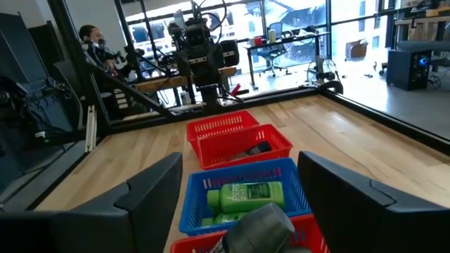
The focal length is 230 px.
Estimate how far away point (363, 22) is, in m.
3.565
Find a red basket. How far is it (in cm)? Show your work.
Location: (221, 147)
Endpoints: (199, 153), (285, 139)
Size in pixels = √((285 - 199)² + (153 - 139)²) = 87 px
Real size ≈ 16.8 cm
Distance from the camera = focal length × real size / size in pixels = 230 × 16.8 / 87 = 44.4 cm
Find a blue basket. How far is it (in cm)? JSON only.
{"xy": [277, 169], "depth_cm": 34.0}
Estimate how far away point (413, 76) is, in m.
3.069
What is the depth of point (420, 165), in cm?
35.4
